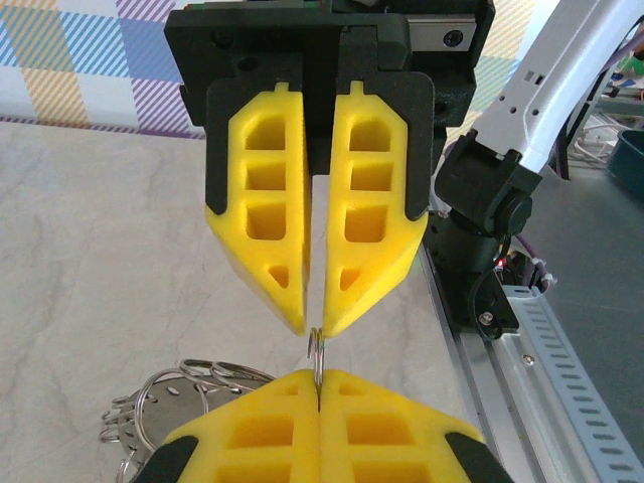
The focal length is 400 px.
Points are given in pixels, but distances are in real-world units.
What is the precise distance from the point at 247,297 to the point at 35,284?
0.206 metres

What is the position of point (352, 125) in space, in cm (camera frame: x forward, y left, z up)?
(10.4, -1.0, 3.1)

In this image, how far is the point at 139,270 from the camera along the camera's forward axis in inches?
16.19

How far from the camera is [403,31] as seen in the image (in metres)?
0.109

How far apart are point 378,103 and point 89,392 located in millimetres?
318

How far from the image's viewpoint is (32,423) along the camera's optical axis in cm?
28.3

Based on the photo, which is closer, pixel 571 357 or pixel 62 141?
pixel 571 357

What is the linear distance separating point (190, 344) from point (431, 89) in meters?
0.311

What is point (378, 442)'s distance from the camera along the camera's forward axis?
0.072 m

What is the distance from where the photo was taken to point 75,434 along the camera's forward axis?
0.921 feet

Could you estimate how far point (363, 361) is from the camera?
352mm

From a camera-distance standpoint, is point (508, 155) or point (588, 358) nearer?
point (508, 155)

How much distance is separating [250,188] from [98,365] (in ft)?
0.963

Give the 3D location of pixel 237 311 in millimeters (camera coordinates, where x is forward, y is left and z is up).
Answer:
(383, 76, -66)

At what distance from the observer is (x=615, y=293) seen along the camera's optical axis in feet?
1.481

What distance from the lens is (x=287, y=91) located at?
10.7 cm

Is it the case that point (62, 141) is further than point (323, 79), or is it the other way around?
point (62, 141)
